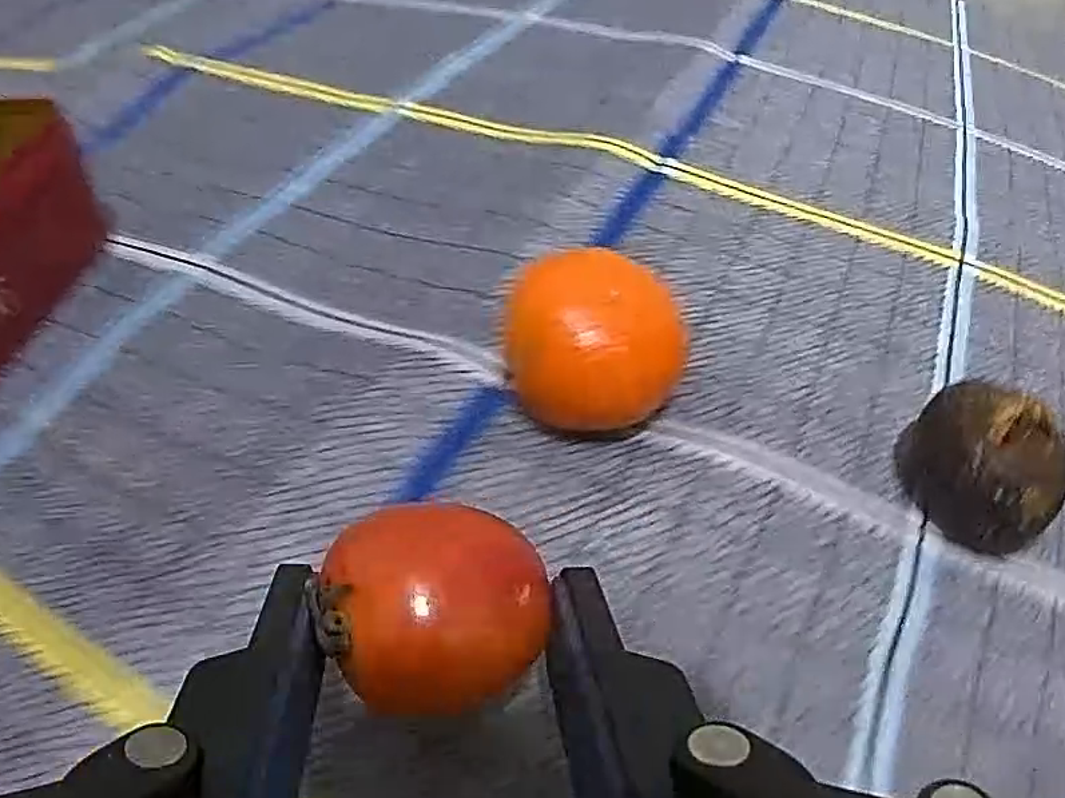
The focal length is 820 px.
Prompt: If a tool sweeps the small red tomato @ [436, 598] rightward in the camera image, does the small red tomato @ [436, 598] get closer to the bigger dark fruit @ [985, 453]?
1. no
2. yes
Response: 2.

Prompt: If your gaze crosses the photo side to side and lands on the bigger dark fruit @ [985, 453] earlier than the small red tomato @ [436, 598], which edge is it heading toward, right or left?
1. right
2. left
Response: 2.

